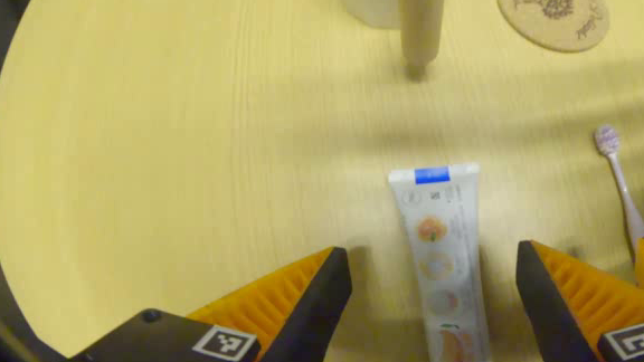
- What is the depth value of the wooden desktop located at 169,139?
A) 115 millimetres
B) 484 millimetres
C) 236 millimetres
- C
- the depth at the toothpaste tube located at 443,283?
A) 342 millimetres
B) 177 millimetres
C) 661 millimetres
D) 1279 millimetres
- B
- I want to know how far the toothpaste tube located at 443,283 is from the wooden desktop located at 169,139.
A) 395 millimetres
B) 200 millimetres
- B
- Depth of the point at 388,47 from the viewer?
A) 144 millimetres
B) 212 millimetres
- B
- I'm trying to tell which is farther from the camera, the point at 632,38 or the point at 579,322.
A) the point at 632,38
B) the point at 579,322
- A
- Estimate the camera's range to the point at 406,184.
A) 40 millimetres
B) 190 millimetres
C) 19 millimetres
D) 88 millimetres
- B
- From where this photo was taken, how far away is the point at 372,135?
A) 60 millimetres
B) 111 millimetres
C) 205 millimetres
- C
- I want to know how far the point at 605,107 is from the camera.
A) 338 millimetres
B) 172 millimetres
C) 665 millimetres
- B
